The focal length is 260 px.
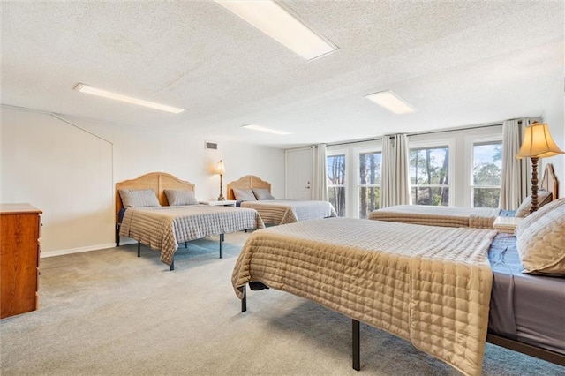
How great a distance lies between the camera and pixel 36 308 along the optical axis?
221 cm

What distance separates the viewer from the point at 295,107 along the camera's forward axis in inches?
144

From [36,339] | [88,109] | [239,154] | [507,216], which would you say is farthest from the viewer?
[239,154]

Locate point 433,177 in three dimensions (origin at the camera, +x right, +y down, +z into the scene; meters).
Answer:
(3.11, -0.21, 5.41)

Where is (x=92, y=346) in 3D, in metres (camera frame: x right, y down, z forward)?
(-1.25, 1.04, 1.73)

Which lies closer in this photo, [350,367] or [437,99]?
[350,367]

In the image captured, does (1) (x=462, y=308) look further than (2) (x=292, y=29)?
No

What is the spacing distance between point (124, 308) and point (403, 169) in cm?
525

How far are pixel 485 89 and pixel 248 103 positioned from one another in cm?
275

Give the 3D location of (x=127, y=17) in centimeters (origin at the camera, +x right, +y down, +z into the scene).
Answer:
(-97, -107, 164)

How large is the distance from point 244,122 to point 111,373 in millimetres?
3736

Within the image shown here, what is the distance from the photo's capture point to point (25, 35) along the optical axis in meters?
1.83

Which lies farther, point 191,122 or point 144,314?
point 191,122

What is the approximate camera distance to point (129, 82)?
2.68 metres

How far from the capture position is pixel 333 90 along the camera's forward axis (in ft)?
9.70

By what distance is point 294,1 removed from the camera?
1494 millimetres

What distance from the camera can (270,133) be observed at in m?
5.48

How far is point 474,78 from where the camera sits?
2.60 meters

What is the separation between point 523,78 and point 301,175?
17.5 ft

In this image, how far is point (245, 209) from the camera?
4.30 meters

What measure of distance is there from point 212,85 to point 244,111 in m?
1.05

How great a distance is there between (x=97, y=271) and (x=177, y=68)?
2.60m

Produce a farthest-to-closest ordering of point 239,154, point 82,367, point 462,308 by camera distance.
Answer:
point 239,154 → point 82,367 → point 462,308
